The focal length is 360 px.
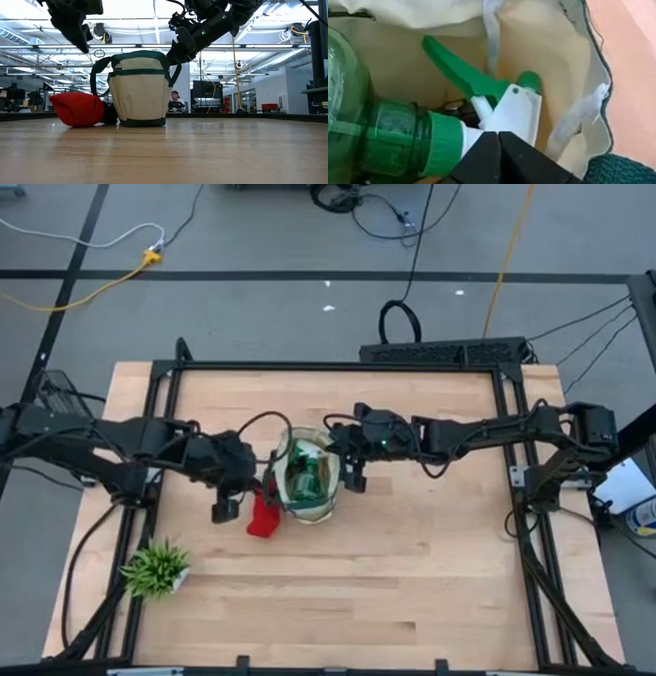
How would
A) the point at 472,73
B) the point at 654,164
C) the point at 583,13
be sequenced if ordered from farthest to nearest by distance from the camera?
the point at 654,164 → the point at 472,73 → the point at 583,13

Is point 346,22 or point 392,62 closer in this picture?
point 346,22

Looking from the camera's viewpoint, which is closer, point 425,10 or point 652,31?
point 425,10

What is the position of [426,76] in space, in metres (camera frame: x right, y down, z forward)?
(-0.040, -0.009, 0.217)

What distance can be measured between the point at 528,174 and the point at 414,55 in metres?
0.144

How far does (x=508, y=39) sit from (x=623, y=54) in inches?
8.15

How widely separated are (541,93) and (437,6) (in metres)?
0.073

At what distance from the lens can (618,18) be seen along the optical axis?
1.297ft

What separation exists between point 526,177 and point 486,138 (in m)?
0.026

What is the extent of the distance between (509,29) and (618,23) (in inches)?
9.37

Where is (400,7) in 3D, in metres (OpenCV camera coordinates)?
(-0.045, -0.042, 0.173)

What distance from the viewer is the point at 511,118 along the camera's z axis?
188 millimetres

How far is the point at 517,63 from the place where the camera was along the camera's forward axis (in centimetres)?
20.1

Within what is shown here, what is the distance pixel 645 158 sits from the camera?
295 mm

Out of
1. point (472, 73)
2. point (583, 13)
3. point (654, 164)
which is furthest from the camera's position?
point (654, 164)

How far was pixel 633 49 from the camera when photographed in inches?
14.55

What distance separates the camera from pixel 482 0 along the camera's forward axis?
18.0 centimetres

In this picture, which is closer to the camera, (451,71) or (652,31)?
(451,71)

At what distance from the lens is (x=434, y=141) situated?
0.162m

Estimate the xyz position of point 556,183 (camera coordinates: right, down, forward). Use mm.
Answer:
(12, 18, 72)

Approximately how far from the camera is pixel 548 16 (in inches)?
7.15

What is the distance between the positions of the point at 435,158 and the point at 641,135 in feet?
0.684

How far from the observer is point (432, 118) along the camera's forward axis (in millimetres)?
169
